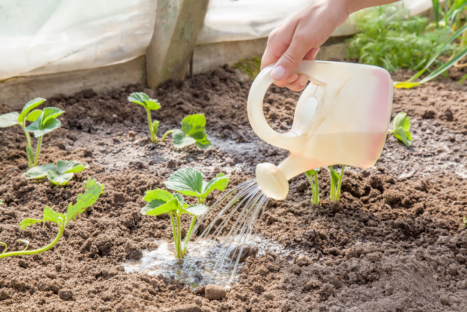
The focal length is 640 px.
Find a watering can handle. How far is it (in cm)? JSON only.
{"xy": [258, 105], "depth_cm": 103.8}
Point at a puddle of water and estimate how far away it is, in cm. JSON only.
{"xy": [198, 262], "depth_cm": 120.4}
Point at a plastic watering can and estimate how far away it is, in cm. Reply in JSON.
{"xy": [325, 121], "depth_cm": 103.8}
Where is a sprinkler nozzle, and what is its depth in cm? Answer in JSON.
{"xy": [272, 181], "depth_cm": 107.0}
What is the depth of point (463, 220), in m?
1.313
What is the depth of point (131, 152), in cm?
158.0
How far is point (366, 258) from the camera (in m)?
1.176
